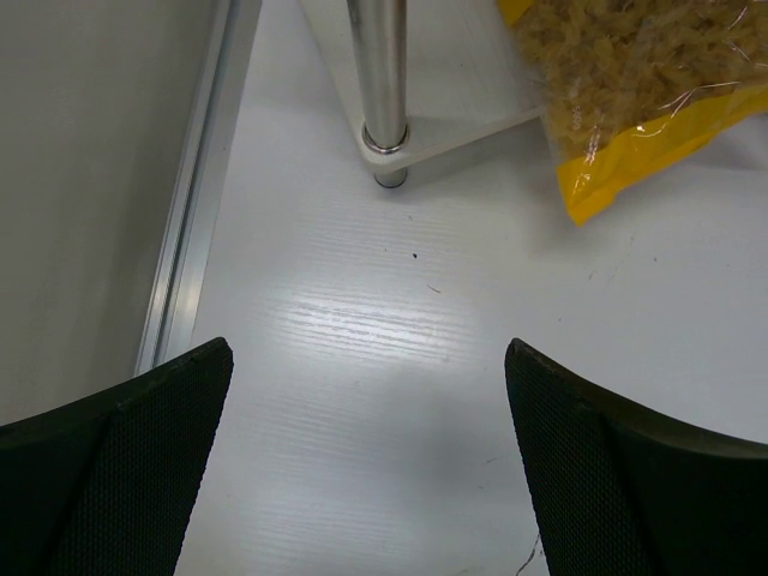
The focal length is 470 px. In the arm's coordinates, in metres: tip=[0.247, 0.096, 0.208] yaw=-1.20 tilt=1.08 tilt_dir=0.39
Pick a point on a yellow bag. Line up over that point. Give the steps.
Yellow bag: at (646, 77)
Where the gripper would land: (387, 367)
Gap right in the image ≈ 0.146 m
Gap up in the image ≈ 0.156 m
Image right, in the arm's axes = (cos(yaw), sin(yaw)) = (cos(-1.20), sin(-1.20)) = (0.362, -0.932)
Image up, in the arm's axes = (-sin(yaw), cos(yaw)) = (0.932, 0.362)
Move = gap right × image right + gap up × image up = 0.146 × (0.362, -0.932) + 0.156 × (0.932, 0.362) = (0.198, -0.080) m
New position = tip + move = (0.247, 0.096) + (0.198, -0.080) = (0.445, 0.016) m
Length of the move = √(0.198² + (-0.080)²) = 0.214 m
Already lined up (within 0.02 m)? 0.214 ≥ 0.02, so no
